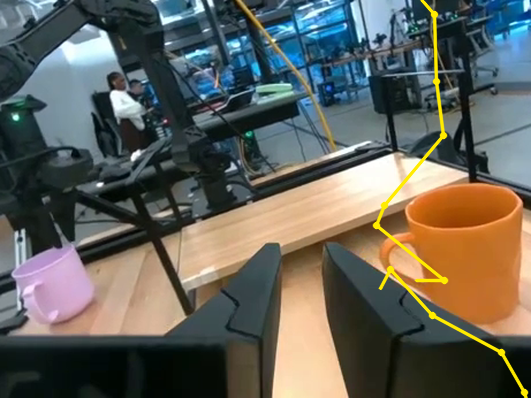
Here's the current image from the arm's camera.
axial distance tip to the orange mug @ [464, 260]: 6.2 inches.
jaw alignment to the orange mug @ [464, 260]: Right: 5.6 inches; down: 3.8 inches.
